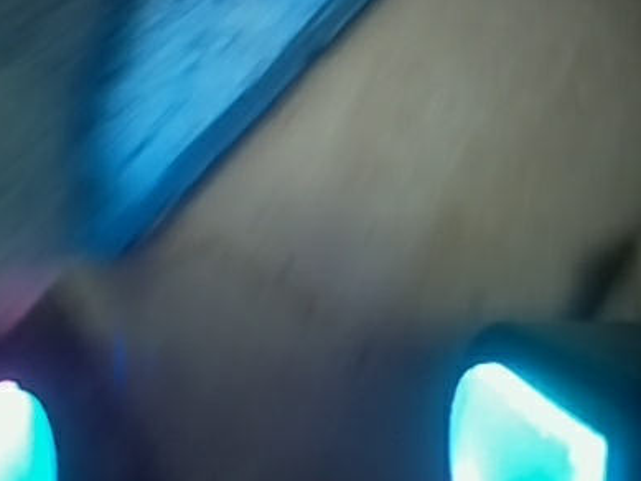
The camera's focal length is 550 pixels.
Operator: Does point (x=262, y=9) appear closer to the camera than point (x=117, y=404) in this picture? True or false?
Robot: true
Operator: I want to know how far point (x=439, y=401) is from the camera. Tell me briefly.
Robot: I'd say 9.8 cm.
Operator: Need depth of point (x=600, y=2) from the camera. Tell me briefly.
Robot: Roughly 9.2 cm from the viewpoint.
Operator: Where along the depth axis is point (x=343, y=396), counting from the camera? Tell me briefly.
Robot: Close to 9.6 cm.
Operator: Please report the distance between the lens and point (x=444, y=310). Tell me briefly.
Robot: Roughly 9.6 cm.
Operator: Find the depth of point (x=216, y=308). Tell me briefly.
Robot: It's about 9.2 cm away.
